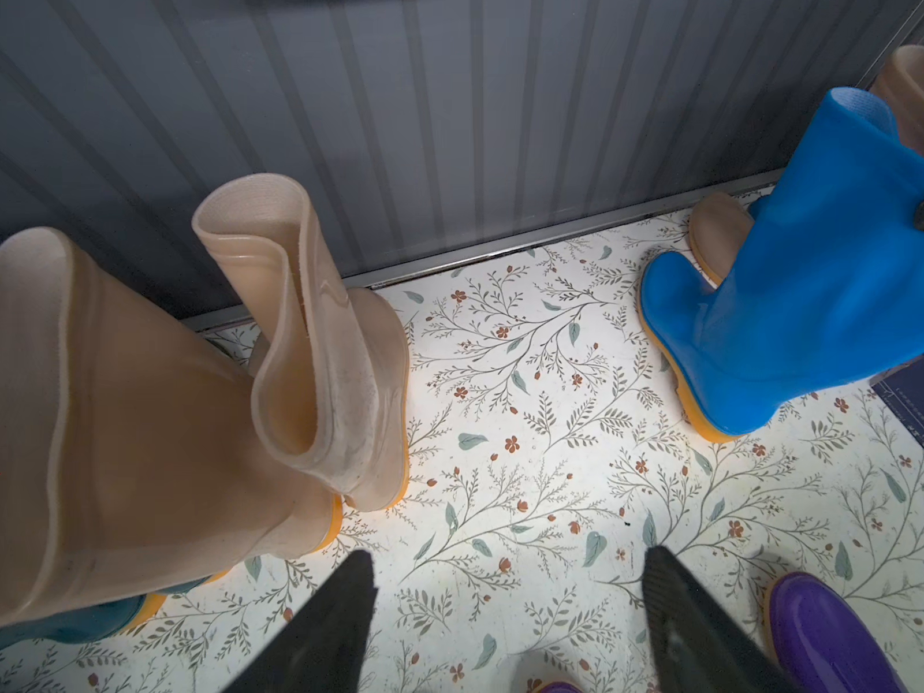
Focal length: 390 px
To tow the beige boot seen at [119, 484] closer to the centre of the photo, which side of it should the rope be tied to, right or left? Right.
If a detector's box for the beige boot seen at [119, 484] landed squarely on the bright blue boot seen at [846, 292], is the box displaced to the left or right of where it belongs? Right.
